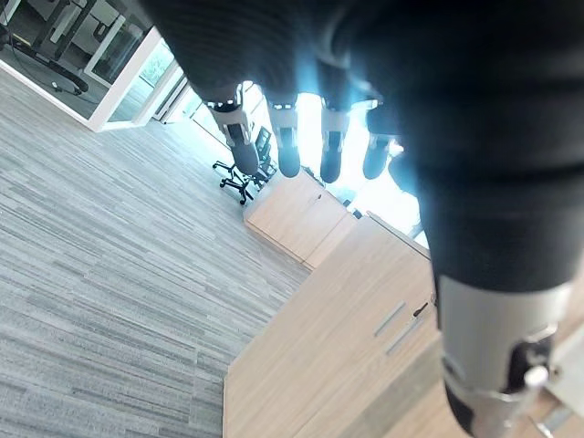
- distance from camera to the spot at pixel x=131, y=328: 84.8 centimetres
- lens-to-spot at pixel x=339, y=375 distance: 58.5 centimetres
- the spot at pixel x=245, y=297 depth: 134.0 centimetres
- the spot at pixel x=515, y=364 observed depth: 6.4 centimetres
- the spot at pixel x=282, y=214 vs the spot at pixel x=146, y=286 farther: the spot at pixel x=282, y=214
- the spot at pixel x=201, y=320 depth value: 105.1 centimetres
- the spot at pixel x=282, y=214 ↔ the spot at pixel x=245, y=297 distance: 85.3 centimetres
